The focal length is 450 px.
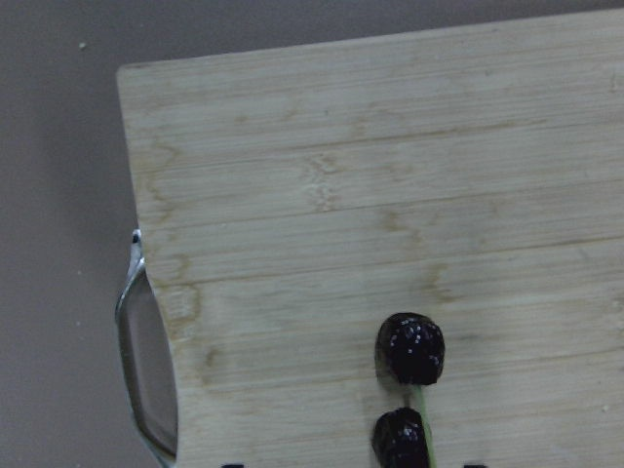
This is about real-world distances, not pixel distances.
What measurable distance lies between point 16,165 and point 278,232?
11.8 cm

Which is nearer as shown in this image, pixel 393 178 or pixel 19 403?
pixel 393 178

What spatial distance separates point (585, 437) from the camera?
19.2cm

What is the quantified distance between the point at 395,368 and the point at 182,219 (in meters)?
0.103

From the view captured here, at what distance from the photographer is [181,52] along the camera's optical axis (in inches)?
7.46

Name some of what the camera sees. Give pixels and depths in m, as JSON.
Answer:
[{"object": "wooden cutting board", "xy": [322, 195], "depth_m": 0.182}, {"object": "red cherry", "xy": [409, 347], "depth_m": 0.174}]

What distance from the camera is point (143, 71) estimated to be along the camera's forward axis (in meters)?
0.178

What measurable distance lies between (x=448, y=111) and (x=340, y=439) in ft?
0.467

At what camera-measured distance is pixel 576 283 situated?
0.186 m

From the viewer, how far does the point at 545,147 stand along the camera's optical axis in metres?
0.181

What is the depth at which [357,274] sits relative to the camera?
0.185m

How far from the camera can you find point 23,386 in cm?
20.2

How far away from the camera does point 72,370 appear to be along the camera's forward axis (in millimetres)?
201

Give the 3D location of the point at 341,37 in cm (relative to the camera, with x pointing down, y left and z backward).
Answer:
(-8.2, -1.2, -18.9)

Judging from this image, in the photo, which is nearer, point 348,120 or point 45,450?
point 348,120

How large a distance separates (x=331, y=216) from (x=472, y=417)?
0.342 feet

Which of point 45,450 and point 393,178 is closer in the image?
point 393,178

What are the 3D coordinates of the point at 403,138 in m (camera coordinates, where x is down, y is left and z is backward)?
(-0.037, -0.036, -0.180)
